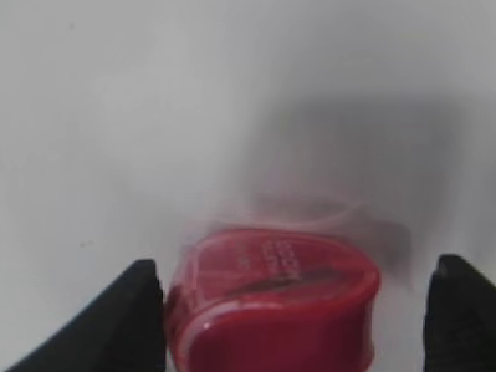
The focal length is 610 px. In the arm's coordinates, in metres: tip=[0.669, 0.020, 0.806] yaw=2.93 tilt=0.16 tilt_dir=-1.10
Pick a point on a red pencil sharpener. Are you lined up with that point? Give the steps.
Red pencil sharpener: pixel (272, 312)
Going straight down, the gripper lands at: (291, 274)
Gap right in the picture ≈ -0.002 m
Gap up in the picture ≈ 0.003 m
Picture right, in the arm's axes = (cos(yaw), sin(yaw)) = (cos(2.93), sin(2.93)) = (-0.978, 0.210)
Picture up, in the arm's axes = (-sin(yaw), cos(yaw)) = (-0.210, -0.978)
Move = gap right × picture right + gap up × picture up = -0.002 × (-0.978, 0.210) + 0.003 × (-0.210, -0.978) = (0.001, -0.003) m
Target = tip + move = (0.669, 0.020) + (0.001, -0.003) = (0.670, 0.017) m
Distance to move = √(0.001² + (-0.003)²) = 0.003 m
Lined up (within 0.02 m)? 0.003 < 0.02, so yes
